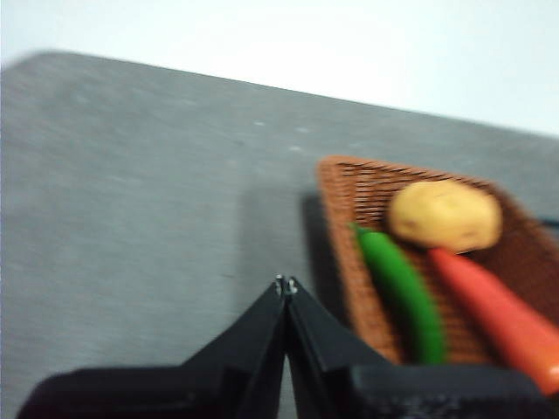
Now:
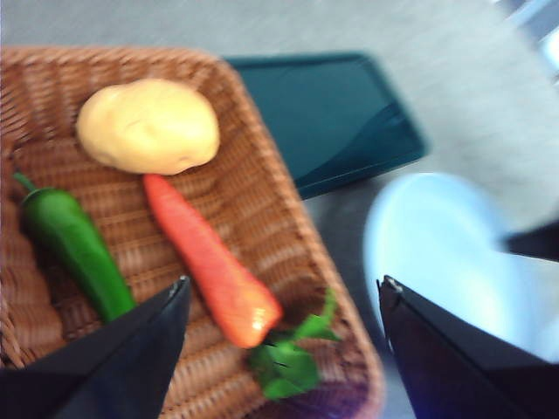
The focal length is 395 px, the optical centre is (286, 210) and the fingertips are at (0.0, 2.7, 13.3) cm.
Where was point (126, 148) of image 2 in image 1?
[429, 214]
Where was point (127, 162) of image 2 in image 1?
[424, 231]
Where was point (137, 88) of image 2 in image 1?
[437, 182]
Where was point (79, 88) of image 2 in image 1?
[389, 190]
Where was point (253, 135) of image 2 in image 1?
[529, 228]
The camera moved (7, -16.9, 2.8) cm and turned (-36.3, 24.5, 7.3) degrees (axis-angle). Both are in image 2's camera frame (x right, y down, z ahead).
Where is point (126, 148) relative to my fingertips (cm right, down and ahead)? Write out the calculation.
In image 1: (429, 214)
Lens distortion: small
With the camera's turn undone = (429, 214) rotated by (36.3, -24.5, -7.3) degrees = (241, -80)
Shift in y = -80 - 148 = -228 px
Pixels from centre = -80 - 210 = -290 px
Depth = (focal length × move down - pixels from centre × move ahead) / shift = (395 × (-16.9) - (-290) × 2.8) / (-228) = (-6675.5 - (-812)) / (-228) = -5863.5 / (-228) = 25.7 cm
Right of the camera = (x - centre x) × depth / focal length = (126 - 286) × 25.7 / 395 = -10.4 cm
Down from the camera = (y - centre y) × depth / focal length = (148 - 210) × 25.7 / 395 = -4.0 cm
Offset = (right, down, depth) - fingertips = (-10.4, -4.0, 25.7) - (0.0, 2.7, 13.3) = (-10.4, -6.7, 12.4) cm
Would the fingertips close on that exact spot? no
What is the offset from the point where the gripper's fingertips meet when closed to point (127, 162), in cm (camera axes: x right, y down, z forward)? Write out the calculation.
In image 1: (424, 231)
Lens distortion: small
With the camera's turn undone = (424, 231) rotated by (36.3, -24.5, -7.3) degrees = (237, -56)
Shift in y = -56 - 162 = -218 px
Pixels from centre = -56 - 210 = -266 px
Depth = (focal length × move down - pixels from centre × move ahead) / shift = (395 × (-16.9) - (-266) × 2.8) / (-218) = (-6675.5 - (-744.8)) / (-218) = -5930.7 / (-218) = 27.2 cm
Right of the camera = (x - centre x) × depth / focal length = (127 - 286) × 27.2 / 395 = -10.9 cm
Down from the camera = (y - centre y) × depth / focal length = (162 - 210) × 27.2 / 395 = -3.3 cm
Offset = (right, down, depth) - fingertips = (-10.9, -3.3, 27.2) - (0.0, 2.7, 13.3) = (-10.9, -6.0, 13.9) cm
Would the fingertips close on that exact spot? no
